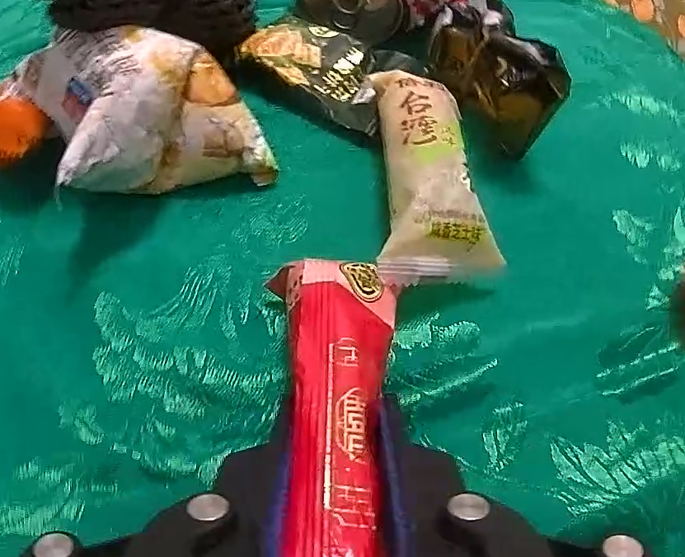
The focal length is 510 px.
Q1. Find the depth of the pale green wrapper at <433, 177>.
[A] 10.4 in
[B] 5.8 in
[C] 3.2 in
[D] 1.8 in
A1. [B]

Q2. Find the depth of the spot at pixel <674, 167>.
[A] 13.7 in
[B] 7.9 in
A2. [B]

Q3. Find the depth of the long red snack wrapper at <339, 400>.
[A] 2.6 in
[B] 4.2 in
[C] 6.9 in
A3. [B]

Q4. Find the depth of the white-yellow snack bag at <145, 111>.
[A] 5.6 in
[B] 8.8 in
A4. [A]

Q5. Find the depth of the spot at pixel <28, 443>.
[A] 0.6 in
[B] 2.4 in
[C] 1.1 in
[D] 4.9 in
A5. [D]

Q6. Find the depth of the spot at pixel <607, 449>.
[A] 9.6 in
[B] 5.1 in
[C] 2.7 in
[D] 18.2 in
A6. [B]

